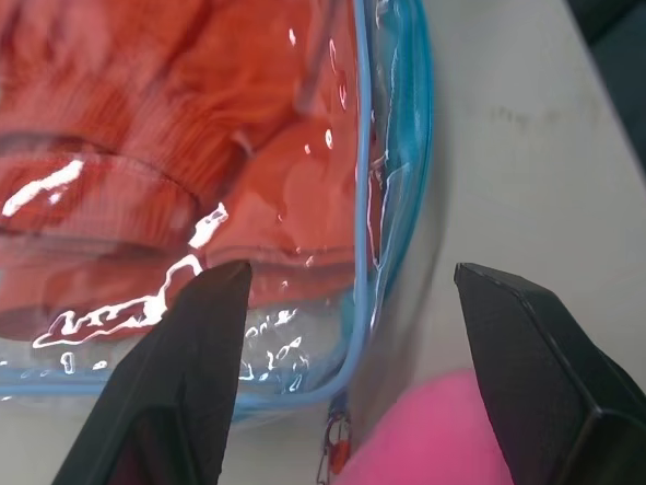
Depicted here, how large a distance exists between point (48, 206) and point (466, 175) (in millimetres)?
161

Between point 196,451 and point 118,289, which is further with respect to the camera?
point 118,289

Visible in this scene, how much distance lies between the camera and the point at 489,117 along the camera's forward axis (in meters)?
0.18

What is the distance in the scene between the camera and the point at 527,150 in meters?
0.18

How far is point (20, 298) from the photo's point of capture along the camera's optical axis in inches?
6.33

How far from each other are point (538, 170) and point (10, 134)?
21.1 cm

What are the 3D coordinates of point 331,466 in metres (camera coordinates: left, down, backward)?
(-0.003, 0.088, -0.167)

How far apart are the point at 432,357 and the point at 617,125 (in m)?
0.12

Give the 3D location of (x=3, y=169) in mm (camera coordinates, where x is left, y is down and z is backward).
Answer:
(122, -28, -163)

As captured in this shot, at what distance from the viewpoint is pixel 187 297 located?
7.9 centimetres

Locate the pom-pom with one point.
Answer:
(435,441)

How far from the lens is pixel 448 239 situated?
172 millimetres

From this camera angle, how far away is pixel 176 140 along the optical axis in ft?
0.53

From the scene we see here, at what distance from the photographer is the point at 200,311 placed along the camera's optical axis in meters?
0.07

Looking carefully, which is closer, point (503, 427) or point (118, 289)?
point (503, 427)

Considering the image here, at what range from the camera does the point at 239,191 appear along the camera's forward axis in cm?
16.0

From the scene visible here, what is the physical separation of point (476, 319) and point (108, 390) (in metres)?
0.07
